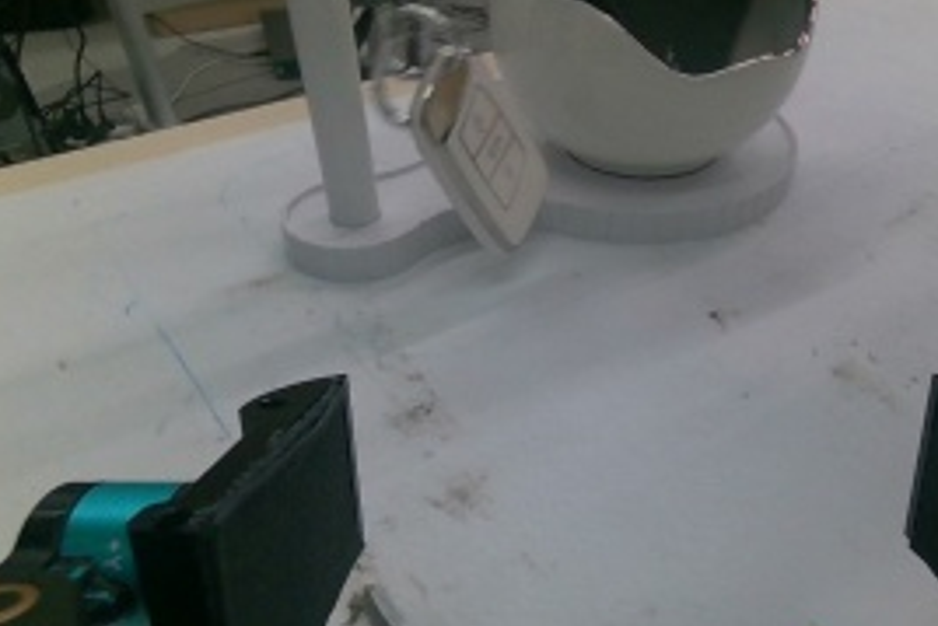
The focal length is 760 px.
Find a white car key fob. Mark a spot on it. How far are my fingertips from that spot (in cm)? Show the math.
Where the fingertips would meet: pixel (637, 455), depth ≈ 11.2 cm
White car key fob: pixel (470, 134), depth ≈ 27.1 cm
Ahead = object depth − fingertip depth = 27.1 − 11.2 = 15.9 cm
Right of the fingertips ≈ -4.4 cm
Down from the fingertips ≈ -10.5 cm
Straight-line distance = √(ahead² + right² + down²) = √(15.9² + (-4.4)² + (-10.5)²) = 19.6 cm
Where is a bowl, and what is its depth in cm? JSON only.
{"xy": [645, 78], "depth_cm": 27.6}
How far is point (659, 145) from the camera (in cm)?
30.2
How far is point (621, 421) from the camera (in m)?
0.244
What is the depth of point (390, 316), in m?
0.280
